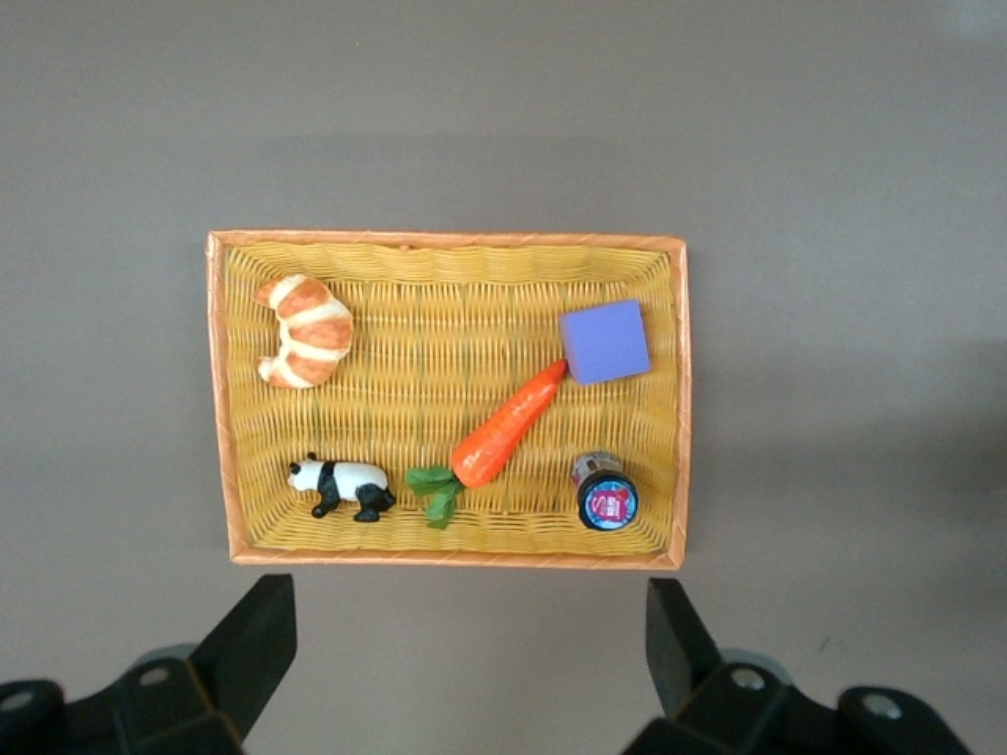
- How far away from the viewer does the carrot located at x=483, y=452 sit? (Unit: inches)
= 21.0
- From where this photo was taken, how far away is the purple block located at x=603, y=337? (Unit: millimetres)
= 502
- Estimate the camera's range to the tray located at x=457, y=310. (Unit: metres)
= 0.562
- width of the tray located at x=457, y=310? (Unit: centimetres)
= 27.9
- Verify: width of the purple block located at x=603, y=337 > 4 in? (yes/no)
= No
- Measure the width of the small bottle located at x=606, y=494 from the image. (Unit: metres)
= 0.046
